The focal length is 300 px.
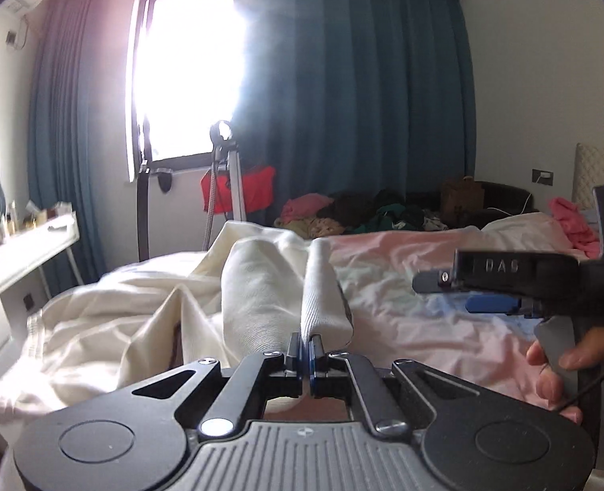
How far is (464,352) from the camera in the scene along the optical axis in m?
0.335

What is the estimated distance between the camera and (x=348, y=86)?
66.74 inches

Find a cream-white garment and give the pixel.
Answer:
[259, 287]

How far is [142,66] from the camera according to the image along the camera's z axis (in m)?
1.646

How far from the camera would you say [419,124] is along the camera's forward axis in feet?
5.990

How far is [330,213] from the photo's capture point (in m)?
1.595

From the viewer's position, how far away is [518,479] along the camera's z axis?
0.102 ft

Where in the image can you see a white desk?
(28,247)

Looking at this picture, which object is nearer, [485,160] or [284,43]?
[284,43]

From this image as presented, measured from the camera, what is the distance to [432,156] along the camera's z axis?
6.206ft

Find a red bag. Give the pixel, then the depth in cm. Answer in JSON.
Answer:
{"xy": [257, 190], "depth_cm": 142.4}

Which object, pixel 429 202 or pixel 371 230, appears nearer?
pixel 371 230

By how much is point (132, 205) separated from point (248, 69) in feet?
3.877

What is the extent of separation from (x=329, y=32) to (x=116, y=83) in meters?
1.544

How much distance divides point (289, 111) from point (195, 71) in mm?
760

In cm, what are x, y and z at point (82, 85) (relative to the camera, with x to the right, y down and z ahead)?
(-162.9, -123.4, 152.1)

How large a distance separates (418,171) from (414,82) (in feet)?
2.125

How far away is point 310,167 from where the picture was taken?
1832 millimetres

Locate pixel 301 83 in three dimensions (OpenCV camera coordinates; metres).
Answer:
(-0.009, -1.024, 1.680)
